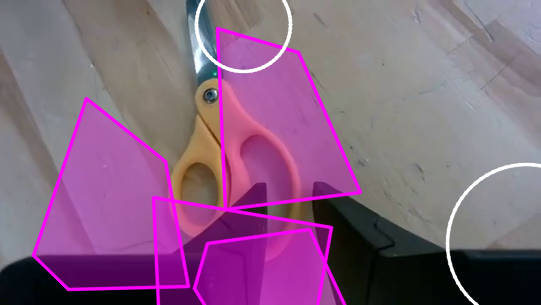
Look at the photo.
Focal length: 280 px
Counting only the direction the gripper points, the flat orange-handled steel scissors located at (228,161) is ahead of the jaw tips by 15 millimeters.
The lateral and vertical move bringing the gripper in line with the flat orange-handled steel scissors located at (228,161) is 28 millimeters left and 10 millimeters up.
